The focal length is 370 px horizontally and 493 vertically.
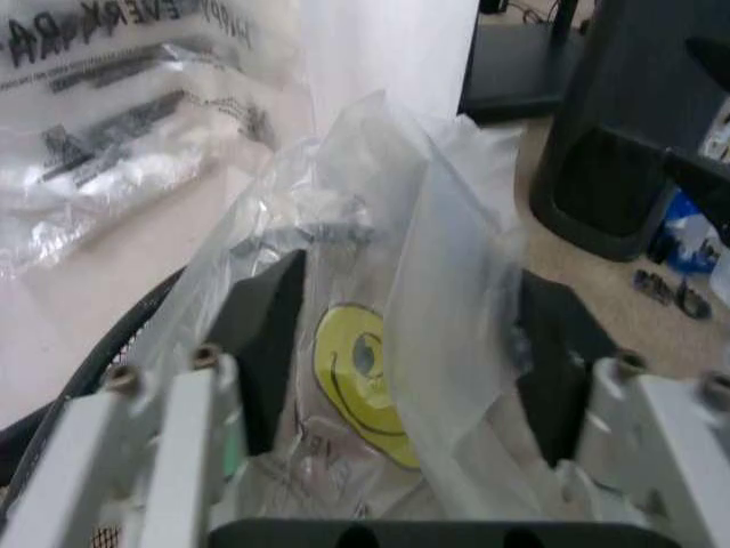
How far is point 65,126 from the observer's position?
282 millimetres

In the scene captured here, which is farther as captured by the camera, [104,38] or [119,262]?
[119,262]

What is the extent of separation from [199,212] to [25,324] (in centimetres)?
16.6

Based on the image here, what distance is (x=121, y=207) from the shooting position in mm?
326

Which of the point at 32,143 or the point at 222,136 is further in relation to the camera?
the point at 222,136

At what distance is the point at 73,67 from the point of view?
0.891 ft

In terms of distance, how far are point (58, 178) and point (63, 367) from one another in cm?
16.1

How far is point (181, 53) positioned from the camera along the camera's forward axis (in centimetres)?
30.9

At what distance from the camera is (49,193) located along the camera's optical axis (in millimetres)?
287

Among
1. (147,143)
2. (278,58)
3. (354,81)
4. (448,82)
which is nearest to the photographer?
(278,58)

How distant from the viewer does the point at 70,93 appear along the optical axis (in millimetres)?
276

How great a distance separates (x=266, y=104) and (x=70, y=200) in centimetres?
17.0

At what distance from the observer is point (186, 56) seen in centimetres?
31.2

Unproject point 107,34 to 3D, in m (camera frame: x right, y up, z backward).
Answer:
(-0.193, 0.137, -0.276)

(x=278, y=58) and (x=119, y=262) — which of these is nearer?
(x=278, y=58)

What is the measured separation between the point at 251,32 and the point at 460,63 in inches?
16.49

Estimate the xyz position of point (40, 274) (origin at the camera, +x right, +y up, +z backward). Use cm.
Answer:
(-28.0, 0.1, -31.6)

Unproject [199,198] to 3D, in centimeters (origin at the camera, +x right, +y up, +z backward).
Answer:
(-17.3, 6.2, -38.8)

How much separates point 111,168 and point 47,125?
4.7 cm

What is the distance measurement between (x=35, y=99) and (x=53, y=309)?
0.148m

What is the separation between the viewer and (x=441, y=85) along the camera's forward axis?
22.91 inches

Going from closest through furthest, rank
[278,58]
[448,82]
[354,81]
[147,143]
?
[278,58] → [147,143] → [354,81] → [448,82]

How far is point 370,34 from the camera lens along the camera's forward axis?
453mm
